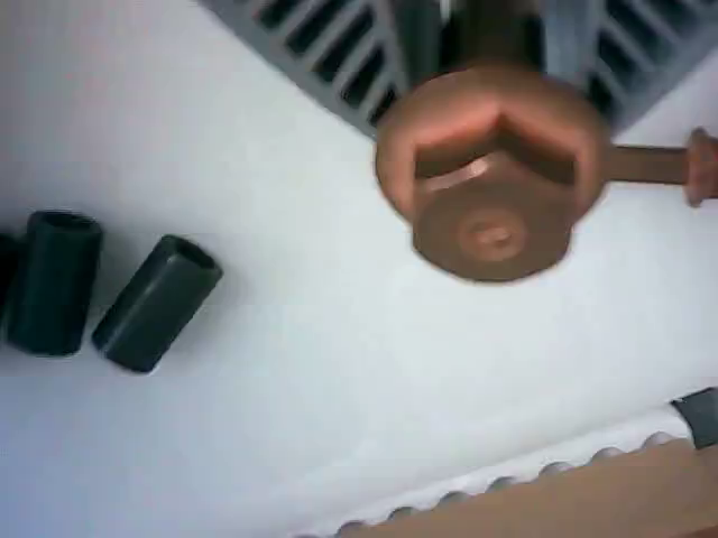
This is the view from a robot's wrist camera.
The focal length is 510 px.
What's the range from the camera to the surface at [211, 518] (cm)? about 23.6 centimeters
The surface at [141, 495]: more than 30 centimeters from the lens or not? no
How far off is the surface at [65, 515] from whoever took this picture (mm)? about 235 millimeters
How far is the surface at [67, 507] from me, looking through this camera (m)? about 0.235 meters
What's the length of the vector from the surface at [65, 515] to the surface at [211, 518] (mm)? about 67 millimeters
